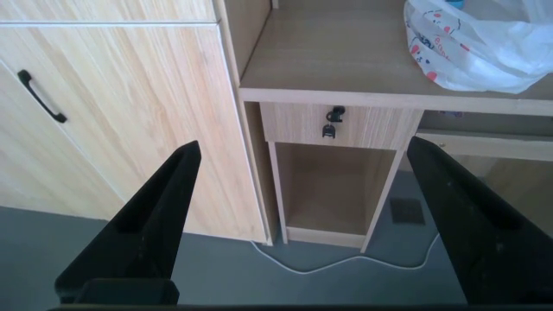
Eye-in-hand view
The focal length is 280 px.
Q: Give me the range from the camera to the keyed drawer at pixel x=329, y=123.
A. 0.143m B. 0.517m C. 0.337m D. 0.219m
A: B. 0.517m
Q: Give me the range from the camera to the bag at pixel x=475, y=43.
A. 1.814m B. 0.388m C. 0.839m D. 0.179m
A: B. 0.388m
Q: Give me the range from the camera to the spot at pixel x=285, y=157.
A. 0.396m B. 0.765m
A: B. 0.765m
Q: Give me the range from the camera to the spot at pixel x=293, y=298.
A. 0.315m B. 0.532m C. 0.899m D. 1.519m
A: C. 0.899m
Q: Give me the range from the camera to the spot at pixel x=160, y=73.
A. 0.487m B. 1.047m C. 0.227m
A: A. 0.487m
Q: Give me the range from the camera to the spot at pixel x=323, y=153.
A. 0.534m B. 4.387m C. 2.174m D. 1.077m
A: D. 1.077m
